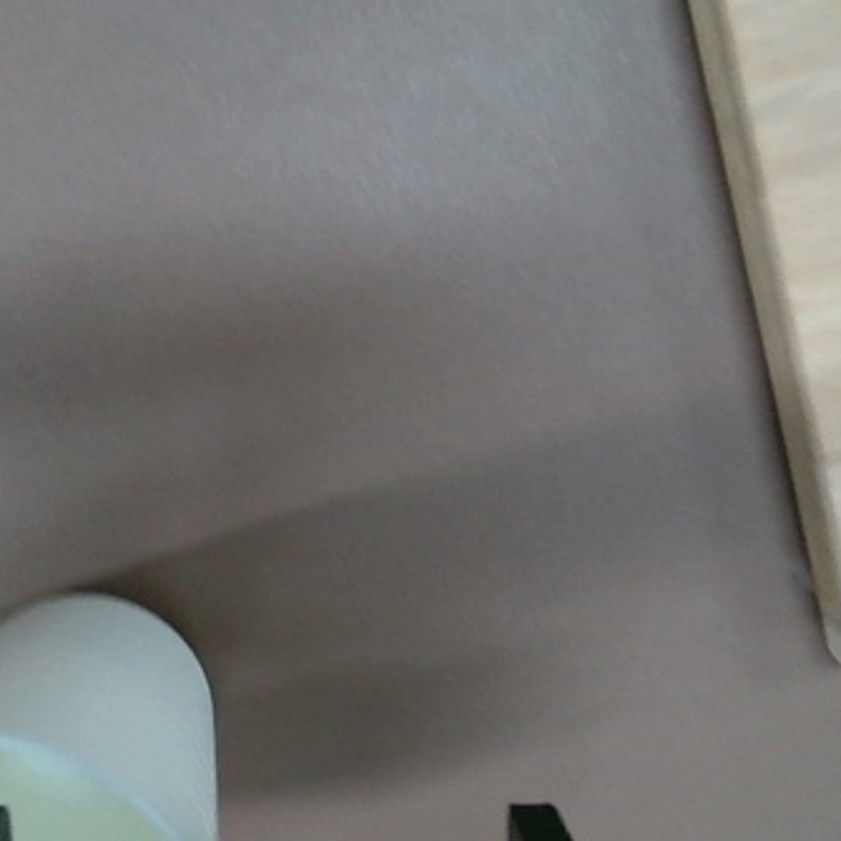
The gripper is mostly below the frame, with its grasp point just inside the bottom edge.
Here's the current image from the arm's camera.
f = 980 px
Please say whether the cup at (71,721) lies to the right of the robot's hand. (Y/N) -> N
